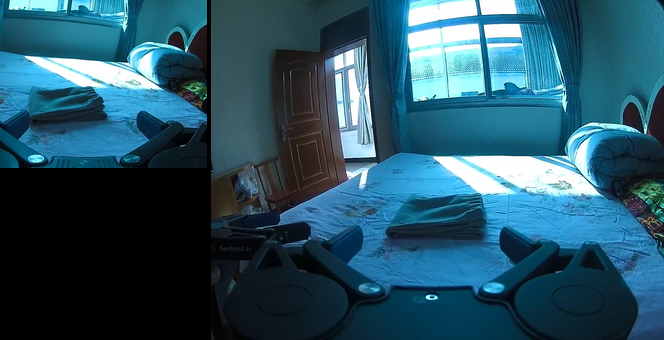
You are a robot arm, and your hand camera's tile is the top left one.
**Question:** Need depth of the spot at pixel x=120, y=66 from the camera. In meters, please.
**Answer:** About 1.531 m from the camera.

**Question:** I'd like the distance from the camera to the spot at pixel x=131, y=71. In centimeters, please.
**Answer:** It's roughly 142.4 cm from the lens.

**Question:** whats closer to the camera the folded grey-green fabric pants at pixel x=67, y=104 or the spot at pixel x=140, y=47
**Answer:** That's the folded grey-green fabric pants at pixel x=67, y=104.

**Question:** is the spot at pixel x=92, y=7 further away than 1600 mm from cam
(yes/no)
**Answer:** Yes.

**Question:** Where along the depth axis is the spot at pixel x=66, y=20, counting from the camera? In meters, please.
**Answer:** It's 1.880 m away.

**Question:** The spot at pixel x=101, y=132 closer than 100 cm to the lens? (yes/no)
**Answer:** Yes.

